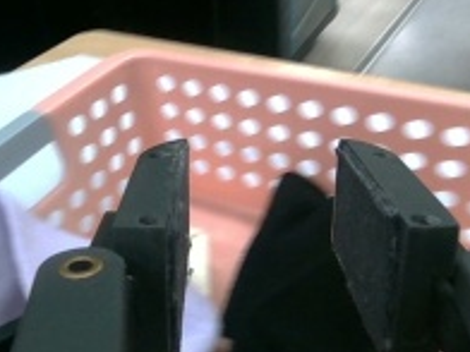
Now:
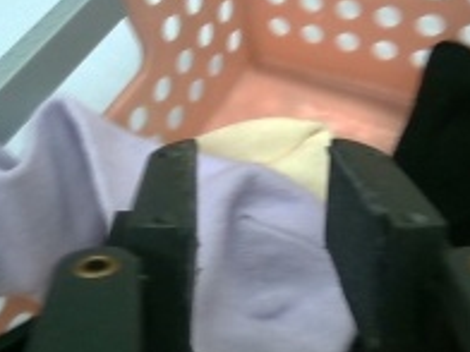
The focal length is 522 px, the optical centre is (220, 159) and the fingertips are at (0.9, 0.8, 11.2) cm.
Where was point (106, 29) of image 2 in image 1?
[36, 149]
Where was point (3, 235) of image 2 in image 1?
out of view
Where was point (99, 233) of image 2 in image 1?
[13, 295]
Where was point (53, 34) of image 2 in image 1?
out of view
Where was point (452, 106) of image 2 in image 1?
[288, 217]
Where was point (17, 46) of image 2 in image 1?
out of view
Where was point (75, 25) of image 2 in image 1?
[14, 142]
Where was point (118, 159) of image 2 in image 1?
[36, 242]
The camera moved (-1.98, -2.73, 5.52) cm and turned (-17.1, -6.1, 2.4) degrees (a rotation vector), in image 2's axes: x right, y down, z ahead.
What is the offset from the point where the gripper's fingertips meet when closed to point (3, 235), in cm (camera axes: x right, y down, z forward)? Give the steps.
Match in image 1: out of view, so can't triangulate
Estimated depth ≈ 12.5 cm
Right of the camera = (x − centre x) × depth ÷ focal length = (3 − 220) × 12.5 ÷ 522 = -5.2 cm
Down from the camera = (y − centre y) × depth ÷ focal length = (235 − 159) × 12.5 ÷ 522 = 1.8 cm
Offset = (right, down, depth) − fingertips = (-5.2, 1.8, 12.5) − (0.9, 0.8, 11.2) = (-6.1, 1.0, 1.3) cm
Between the fingers? no
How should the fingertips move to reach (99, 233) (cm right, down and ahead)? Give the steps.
Match in image 1: (13, 295)
Lens distortion: small
With the camera's turn undone = (13, 295) rotated by (17.1, 6.1, -2.4) degrees = (83, 141)
Shift in y = 141 − 233 = -92 px
Pixels from centre = 141 − 159 = -18 px
Depth = (focal length × move down − pixels from centre × move ahead) ÷ shift = (522 × (-2.73) − (-18) × 5.52) ÷ (-92) = (-1425.06 − (-99.36)) ÷ (-92) = -1325.7 ÷ (-92) = 14.4 cm
Right of the camera = (x − centre x) × depth ÷ focal length = (99 − 220) × 14.4 ÷ 522 = -3.3 cm
Down from the camera = (y − centre y) × depth ÷ focal length = (233 − 159) × 14.4 ÷ 522 = 2.0 cm
Offset = (right, down, depth) − fingertips = (-3.3, 2.0, 14.4) − (0.9, 0.8, 11.2) = (-4.2, 1.2, 3.2) cm
Between the fingers? no
